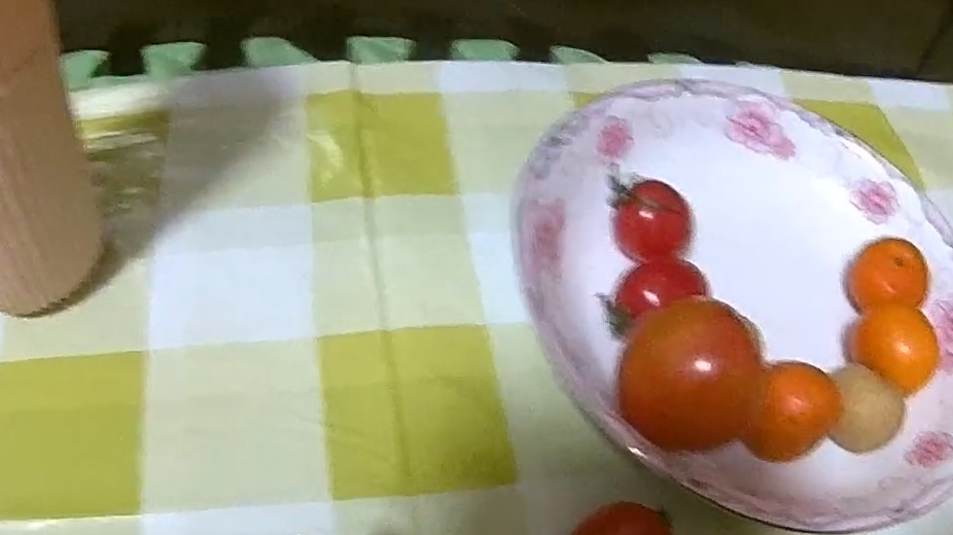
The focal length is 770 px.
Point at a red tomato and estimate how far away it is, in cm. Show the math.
Pixel: (651, 214)
Opposite edges: (612, 220), (692, 220)
Size in the image = 692 - 612 = 80 px
Real size ≈ 2.7 cm
Depth = focal length × real size / size in the image = 770 × 2.7 / 80 = 26.0 cm
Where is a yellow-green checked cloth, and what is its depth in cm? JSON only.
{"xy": [303, 349], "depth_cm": 23.8}
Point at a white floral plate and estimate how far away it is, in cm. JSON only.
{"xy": [788, 195], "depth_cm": 28.8}
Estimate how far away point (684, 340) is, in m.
0.195
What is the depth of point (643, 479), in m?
0.232
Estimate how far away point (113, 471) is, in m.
0.207
